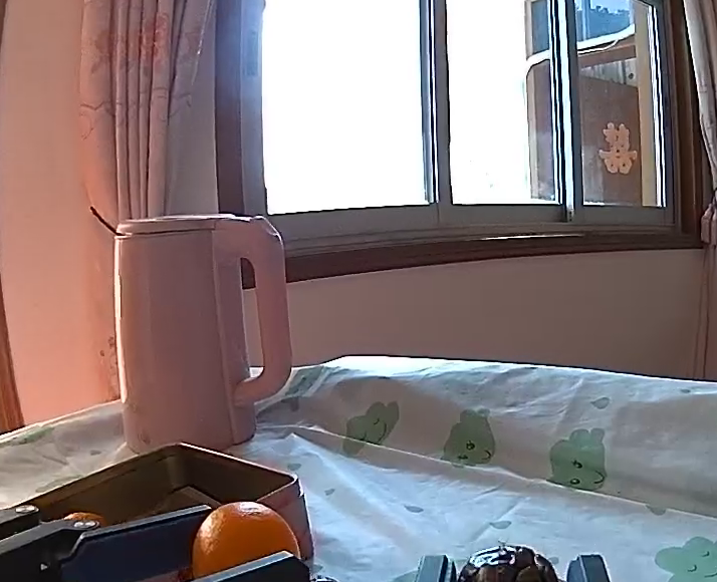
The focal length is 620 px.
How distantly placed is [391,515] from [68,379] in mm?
1001

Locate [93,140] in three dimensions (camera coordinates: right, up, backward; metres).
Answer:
(-0.517, 0.303, -1.093)

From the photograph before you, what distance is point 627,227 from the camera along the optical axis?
2013 millimetres

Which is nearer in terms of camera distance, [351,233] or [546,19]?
[351,233]

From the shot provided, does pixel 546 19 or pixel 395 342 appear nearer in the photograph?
pixel 395 342

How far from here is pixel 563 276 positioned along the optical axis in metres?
1.82

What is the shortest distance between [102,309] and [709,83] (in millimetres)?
2132

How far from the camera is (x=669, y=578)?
263mm

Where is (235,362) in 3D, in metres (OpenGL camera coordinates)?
(-0.117, -0.063, -0.572)

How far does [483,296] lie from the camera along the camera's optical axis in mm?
1666

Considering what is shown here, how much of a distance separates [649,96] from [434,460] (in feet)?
7.16

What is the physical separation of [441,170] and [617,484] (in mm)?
1364

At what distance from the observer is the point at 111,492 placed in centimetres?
40.3

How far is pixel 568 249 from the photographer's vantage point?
1.82 metres

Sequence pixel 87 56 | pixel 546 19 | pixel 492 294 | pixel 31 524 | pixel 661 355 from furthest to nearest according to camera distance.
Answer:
pixel 661 355
pixel 546 19
pixel 492 294
pixel 87 56
pixel 31 524

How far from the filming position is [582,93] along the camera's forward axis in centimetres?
197.8

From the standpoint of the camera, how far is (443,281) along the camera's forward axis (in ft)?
5.26

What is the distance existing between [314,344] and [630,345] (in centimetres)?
116.7

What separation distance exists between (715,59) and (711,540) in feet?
7.40

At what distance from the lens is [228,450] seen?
559 millimetres

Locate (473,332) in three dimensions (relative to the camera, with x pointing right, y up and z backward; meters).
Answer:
(0.313, -0.113, -1.660)

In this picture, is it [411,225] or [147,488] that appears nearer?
[147,488]

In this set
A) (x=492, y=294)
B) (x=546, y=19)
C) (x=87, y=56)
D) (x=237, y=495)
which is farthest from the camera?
(x=546, y=19)
